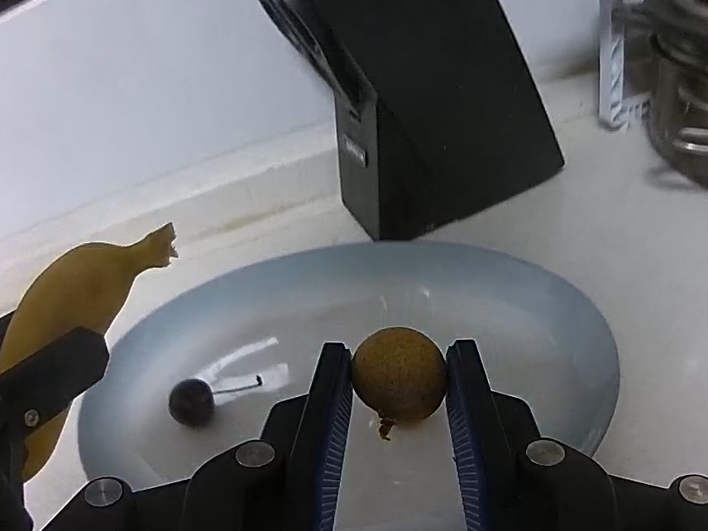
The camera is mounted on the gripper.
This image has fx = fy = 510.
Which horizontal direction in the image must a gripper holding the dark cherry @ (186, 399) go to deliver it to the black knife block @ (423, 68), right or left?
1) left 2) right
2)
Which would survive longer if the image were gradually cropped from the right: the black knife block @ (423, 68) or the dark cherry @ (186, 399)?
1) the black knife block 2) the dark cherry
2)
